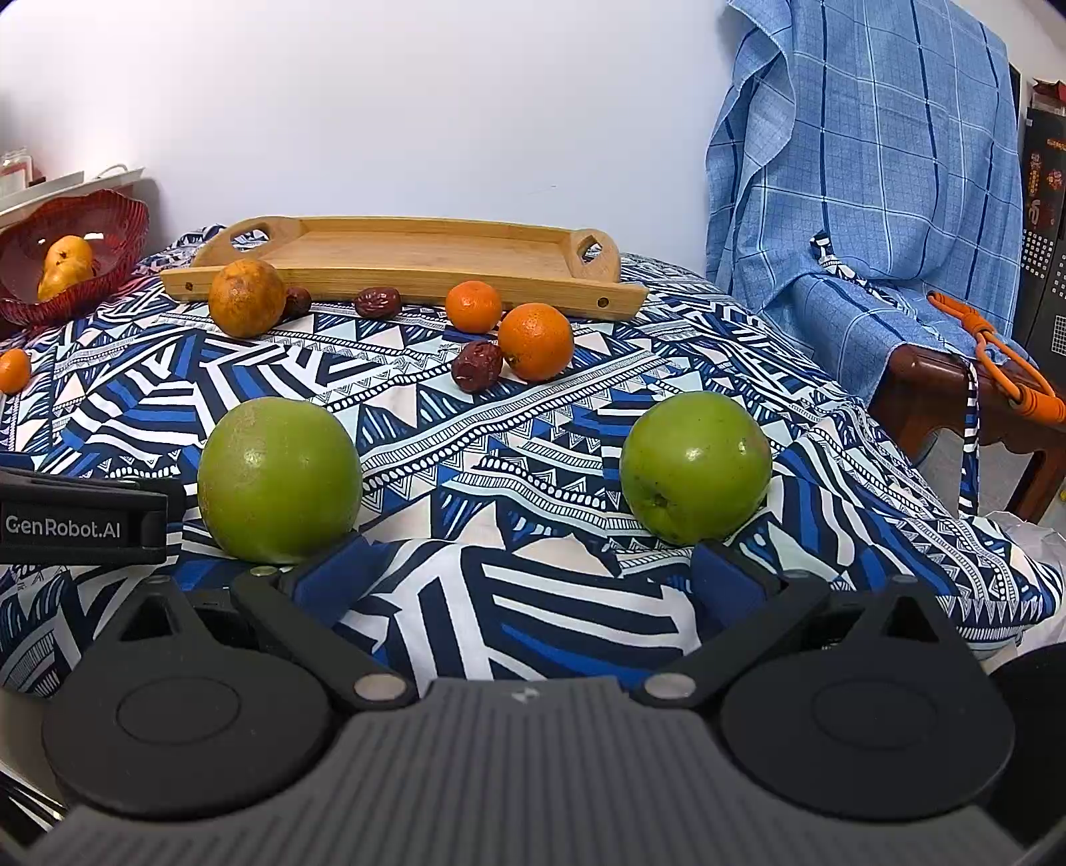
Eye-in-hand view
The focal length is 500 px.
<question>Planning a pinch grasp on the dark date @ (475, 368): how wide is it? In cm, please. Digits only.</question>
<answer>2.8</answer>
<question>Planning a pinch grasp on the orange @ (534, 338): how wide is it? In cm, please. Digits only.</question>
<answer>3.7</answer>
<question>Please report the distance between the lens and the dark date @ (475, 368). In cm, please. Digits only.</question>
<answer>23.7</answer>
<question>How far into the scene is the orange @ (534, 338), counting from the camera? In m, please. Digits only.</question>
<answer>0.244</answer>
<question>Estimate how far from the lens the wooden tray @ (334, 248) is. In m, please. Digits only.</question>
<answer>0.451</answer>
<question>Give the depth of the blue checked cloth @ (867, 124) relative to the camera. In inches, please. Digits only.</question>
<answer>20.2</answer>
